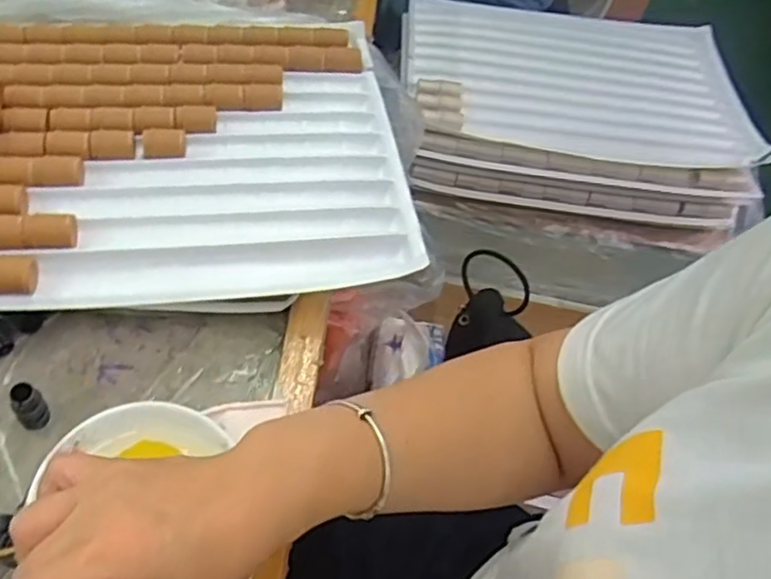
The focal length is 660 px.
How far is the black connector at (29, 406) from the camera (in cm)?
45.2
